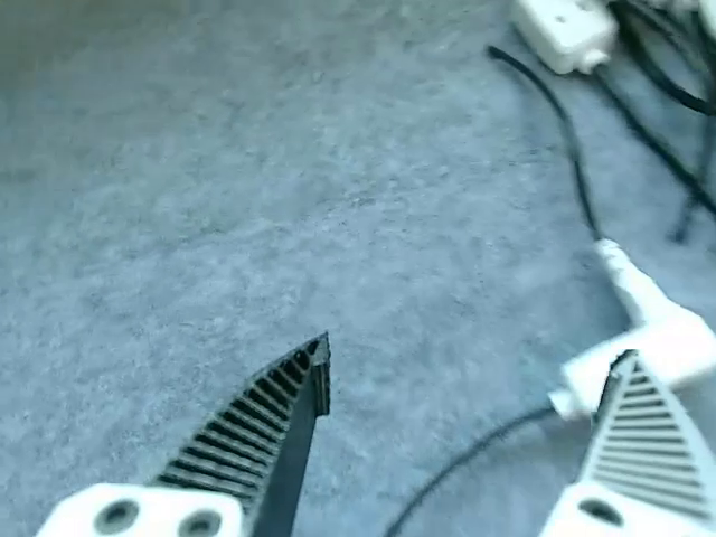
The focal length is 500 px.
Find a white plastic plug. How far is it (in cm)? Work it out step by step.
Location: (571, 34)
Edges: (523, 36), (615, 36)
Apparent size = 615 - 523 = 92 px
Physical size ≈ 4.0 cm
Distance from the camera = focal length * physical size / apparent size = 500 * 4.0 / 92 = 21.7 cm
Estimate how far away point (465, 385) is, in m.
0.207
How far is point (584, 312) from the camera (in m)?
0.200
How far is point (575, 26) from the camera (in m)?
0.230
